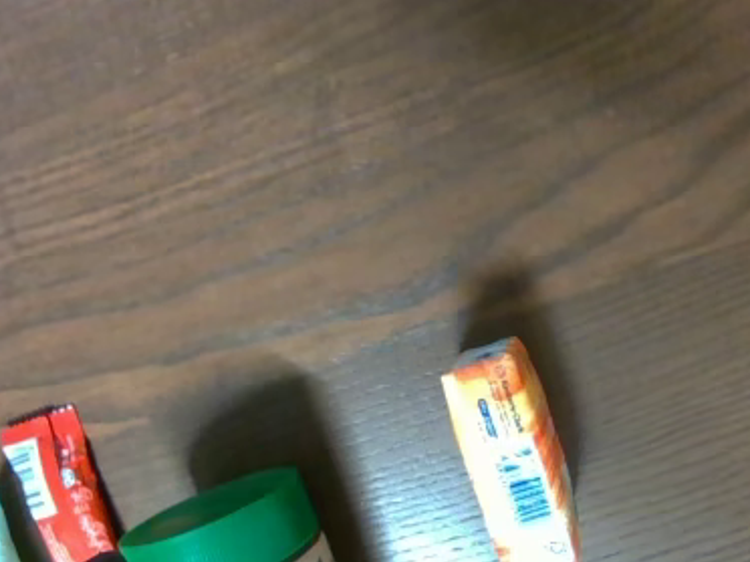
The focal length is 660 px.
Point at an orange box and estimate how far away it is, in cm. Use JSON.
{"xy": [501, 413], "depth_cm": 20.6}
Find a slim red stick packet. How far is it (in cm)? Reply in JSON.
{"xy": [43, 440], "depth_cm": 26.9}
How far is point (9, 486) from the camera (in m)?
0.28
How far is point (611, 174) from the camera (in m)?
0.25
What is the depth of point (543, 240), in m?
0.25
